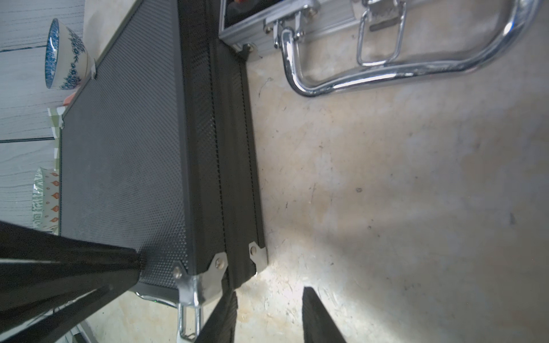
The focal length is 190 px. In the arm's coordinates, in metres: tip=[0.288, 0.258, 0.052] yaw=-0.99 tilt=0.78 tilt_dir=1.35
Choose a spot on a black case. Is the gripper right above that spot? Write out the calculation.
Black case: pixel (161, 186)
Spot straight below the gripper: (306, 263)
Error right in the image ≈ -0.071 m
Error up in the image ≈ 0.047 m
Image right, in the arm's axes = (cos(yaw), sin(yaw)) = (cos(-0.99), sin(-0.99)) = (0.549, -0.836)
Image up, in the arm's axes = (-sin(yaw), cos(yaw)) = (0.836, 0.549)
Move = error right × image right + error up × image up = -0.071 × (0.549, -0.836) + 0.047 × (0.836, 0.549) = (0.000, 0.085) m
Target = tip + move = (0.288, 0.258) + (0.000, 0.085) = (0.288, 0.343) m
Length of the move = √(0.000² + 0.085²) = 0.085 m
Lined up (within 0.02 m)? 0.085 ≥ 0.02, so no
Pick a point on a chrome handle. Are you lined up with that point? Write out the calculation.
Chrome handle: pixel (393, 72)
Spot straight below the gripper: (306, 263)
Error right in the image ≈ 0.053 m
Error up in the image ≈ 0.102 m
Image right, in the arm's axes = (cos(yaw), sin(yaw)) = (cos(-0.99), sin(-0.99)) = (0.549, -0.836)
Image up, in the arm's axes = (-sin(yaw), cos(yaw)) = (0.836, 0.549)
Move = error right × image right + error up × image up = 0.053 × (0.549, -0.836) + 0.102 × (0.836, 0.549) = (0.114, 0.012) m
Target = tip + move = (0.288, 0.258) + (0.114, 0.012) = (0.402, 0.270) m
Length of the move = √(0.114² + 0.012²) = 0.115 m
Lined up (within 0.02 m)? 0.115 ≥ 0.02, so no
